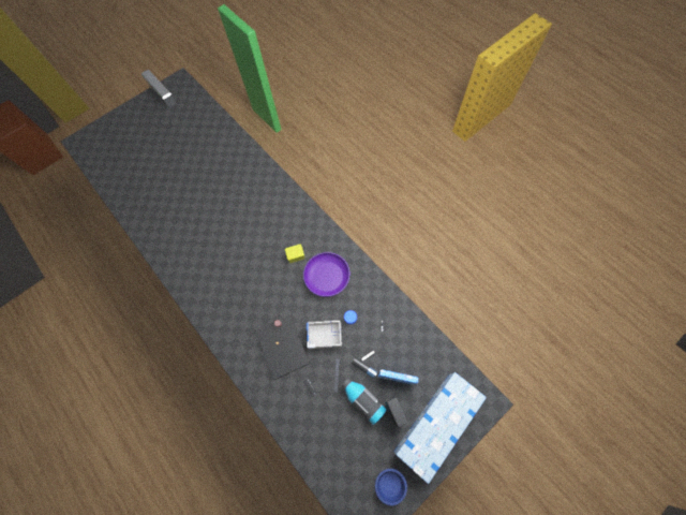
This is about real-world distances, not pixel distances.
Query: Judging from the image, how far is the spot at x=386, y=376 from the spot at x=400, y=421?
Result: 10.9 cm.
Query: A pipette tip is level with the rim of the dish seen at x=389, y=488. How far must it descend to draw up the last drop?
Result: 2.7 cm.
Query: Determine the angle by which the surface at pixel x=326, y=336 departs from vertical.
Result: 90°.
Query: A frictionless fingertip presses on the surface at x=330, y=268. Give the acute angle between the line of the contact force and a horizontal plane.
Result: 89°.
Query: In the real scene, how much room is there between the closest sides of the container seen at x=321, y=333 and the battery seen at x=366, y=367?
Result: 4.8 cm.
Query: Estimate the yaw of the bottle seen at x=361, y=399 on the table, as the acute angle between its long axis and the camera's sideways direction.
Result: 44°.
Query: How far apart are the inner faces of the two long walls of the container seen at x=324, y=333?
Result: 6.2 cm.
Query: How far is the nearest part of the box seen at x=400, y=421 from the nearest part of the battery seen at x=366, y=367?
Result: 6.6 cm.
